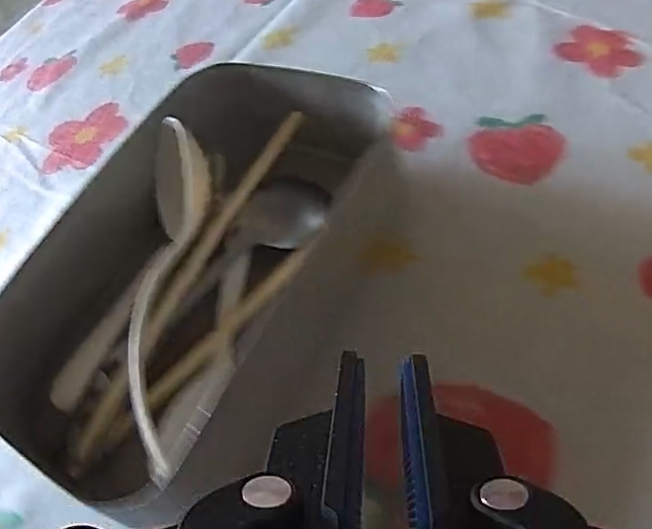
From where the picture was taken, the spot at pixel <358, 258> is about 10.1 in away.
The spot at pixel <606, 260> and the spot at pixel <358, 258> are 4.3 in apart.
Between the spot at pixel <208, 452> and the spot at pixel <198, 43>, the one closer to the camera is the spot at pixel <208, 452>.
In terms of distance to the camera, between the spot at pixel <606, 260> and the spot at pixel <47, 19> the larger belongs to the spot at pixel <47, 19>.
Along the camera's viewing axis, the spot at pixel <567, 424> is 8.2 in out.
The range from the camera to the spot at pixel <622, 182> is 10.6 in.
